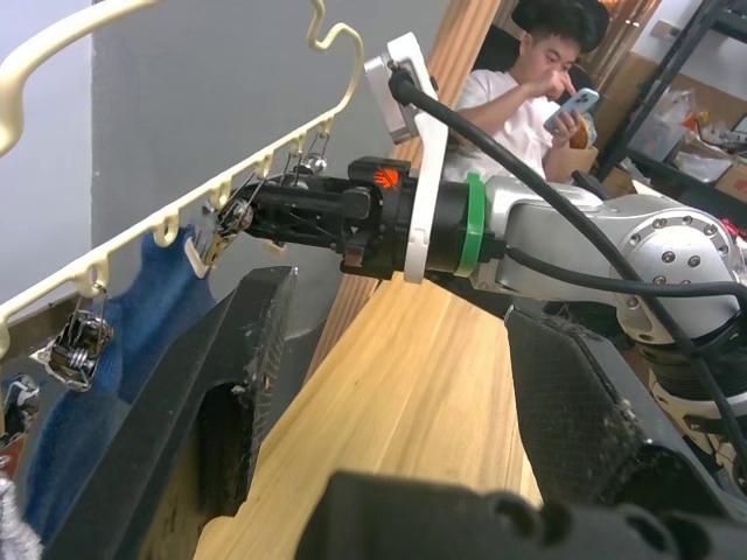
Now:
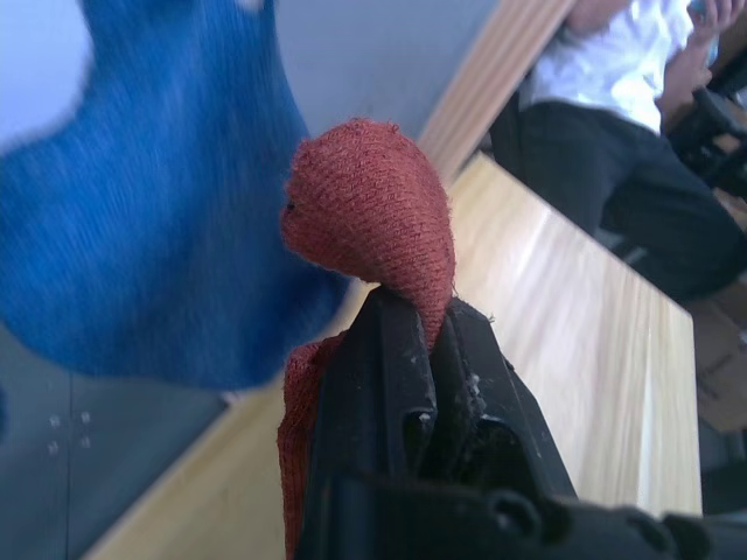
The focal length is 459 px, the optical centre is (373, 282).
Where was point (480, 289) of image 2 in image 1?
[406, 361]
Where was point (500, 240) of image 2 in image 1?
[417, 325]
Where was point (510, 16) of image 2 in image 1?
hidden
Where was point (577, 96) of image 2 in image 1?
hidden
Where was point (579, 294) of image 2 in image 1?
[475, 352]
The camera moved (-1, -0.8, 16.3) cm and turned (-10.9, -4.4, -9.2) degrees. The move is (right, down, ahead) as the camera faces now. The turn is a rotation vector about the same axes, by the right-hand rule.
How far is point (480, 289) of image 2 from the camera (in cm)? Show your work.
In image 1: (406, 361)
Lens distortion: small
Without the rotation = (406, 361) rotated by (10.9, 4.4, 9.2) degrees = (435, 281)
Shift in x = 435 - 480 = -45 px
Pixels from centre = 435 - 373 = 62 px
Depth = (focal length * move right - pixels from centre * move ahead) / shift = (459 * (-1) - 62 * 16.3) / (-45) = (-459 - 1010.6) / (-45) = -1469.6 / (-45) = 32.7 cm
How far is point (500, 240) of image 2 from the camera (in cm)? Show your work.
In image 1: (417, 325)
Lens distortion: small
Without the rotation = (417, 325) rotated by (10.9, 4.4, 9.2) degrees = (452, 247)
Shift in x = 452 - 500 = -48 px
Pixels from centre = 452 - 373 = 79 px
Depth = (focal length * move right - pixels from centre * move ahead) / shift = (459 * (-1) - 79 * 16.3) / (-48) = (-459 - 1287.7) / (-48) = -1746.7 / (-48) = 36.4 cm
